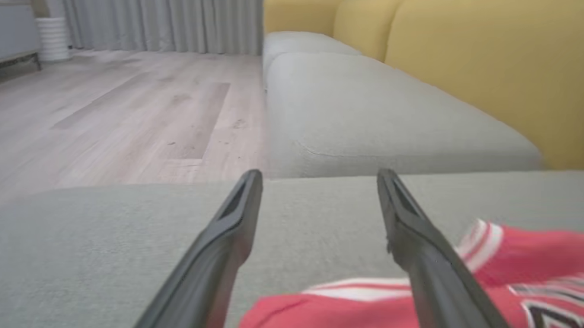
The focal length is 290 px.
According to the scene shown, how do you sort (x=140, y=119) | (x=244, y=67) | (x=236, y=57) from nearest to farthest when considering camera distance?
(x=140, y=119) < (x=244, y=67) < (x=236, y=57)

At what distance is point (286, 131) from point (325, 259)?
41.2cm

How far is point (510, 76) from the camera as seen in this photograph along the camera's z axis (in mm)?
680

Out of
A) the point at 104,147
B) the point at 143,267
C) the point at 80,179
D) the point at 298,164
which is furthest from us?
the point at 104,147

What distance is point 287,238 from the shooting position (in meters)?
0.251

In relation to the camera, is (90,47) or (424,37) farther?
(90,47)

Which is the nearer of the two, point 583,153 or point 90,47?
point 583,153

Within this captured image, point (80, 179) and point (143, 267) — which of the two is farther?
point (80, 179)

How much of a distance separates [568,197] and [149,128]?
149.0 centimetres

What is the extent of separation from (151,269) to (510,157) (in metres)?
0.628

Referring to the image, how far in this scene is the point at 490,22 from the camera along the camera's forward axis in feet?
2.477

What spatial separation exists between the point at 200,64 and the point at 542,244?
9.765 feet

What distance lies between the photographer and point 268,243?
9.69 inches

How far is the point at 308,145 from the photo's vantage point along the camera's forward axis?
52.8cm

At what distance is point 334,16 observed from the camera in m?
2.479

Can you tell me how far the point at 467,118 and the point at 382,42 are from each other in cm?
102.9

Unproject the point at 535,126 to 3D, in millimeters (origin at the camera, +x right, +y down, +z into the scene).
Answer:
(567, -86, 612)

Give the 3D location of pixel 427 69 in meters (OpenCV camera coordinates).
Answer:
(0.523, -0.368, 1.066)

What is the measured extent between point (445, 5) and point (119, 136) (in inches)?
56.12

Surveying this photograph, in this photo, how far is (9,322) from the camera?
7.44 inches

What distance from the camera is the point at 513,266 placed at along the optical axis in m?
0.177

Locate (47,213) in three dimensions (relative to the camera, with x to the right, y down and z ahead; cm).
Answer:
(-24.0, 4.9, 29.9)

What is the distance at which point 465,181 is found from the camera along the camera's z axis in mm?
350
